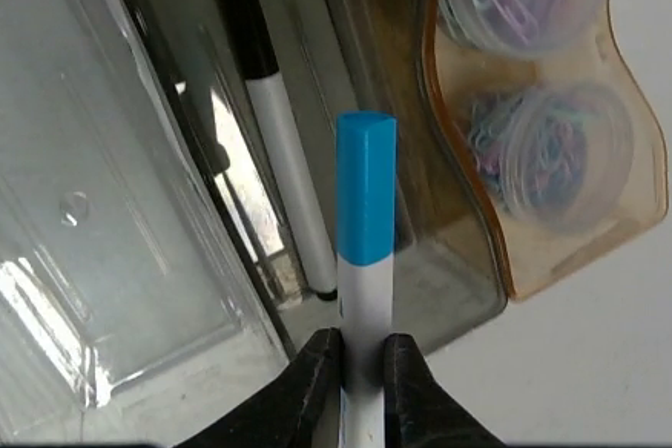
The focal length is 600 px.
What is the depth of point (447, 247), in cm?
25.4
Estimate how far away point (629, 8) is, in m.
0.28
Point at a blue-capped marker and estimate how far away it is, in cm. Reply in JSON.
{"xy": [365, 132], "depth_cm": 11.8}
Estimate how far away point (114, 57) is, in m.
0.19
